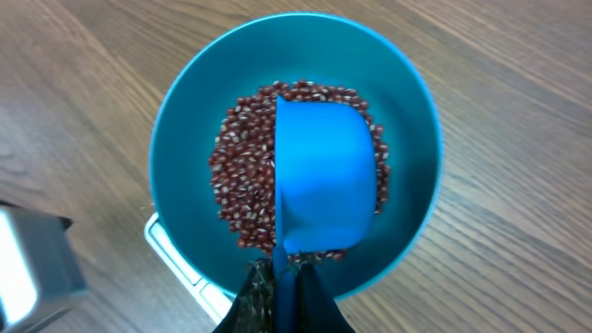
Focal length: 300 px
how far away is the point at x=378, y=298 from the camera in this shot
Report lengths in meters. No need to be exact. It's about 0.24 meters away.
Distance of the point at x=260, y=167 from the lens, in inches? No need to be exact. It's 9 inches away.
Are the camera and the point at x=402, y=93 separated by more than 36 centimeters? No.
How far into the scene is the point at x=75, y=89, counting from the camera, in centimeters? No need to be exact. Estimated at 33 centimeters.
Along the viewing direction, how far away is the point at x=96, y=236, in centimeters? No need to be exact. 30 centimeters.
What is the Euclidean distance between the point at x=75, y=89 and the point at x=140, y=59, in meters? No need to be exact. It's about 0.08 meters.
